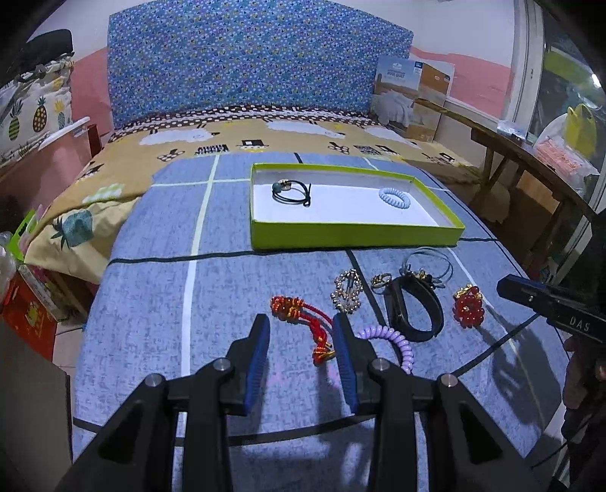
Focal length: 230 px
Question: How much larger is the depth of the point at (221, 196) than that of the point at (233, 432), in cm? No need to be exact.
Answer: 19 centimeters

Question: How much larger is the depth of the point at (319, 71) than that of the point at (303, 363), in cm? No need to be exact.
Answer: 93 centimeters

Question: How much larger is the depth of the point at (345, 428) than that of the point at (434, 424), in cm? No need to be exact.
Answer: 6 centimeters

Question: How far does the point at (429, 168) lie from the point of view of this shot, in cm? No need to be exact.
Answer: 74 centimeters

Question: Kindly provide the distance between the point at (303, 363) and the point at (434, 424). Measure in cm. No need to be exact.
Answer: 11 centimeters

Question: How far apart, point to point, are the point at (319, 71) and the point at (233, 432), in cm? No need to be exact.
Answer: 160 centimeters

